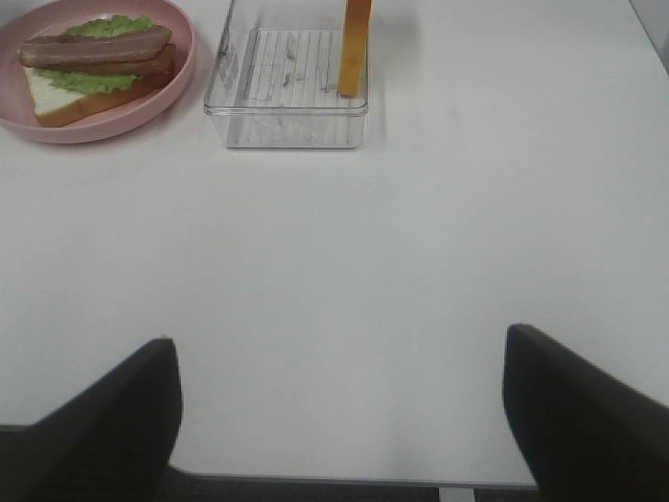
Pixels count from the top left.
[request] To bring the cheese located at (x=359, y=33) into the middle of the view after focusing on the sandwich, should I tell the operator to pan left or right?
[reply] right
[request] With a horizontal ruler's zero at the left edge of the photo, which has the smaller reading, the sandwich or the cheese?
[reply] the sandwich
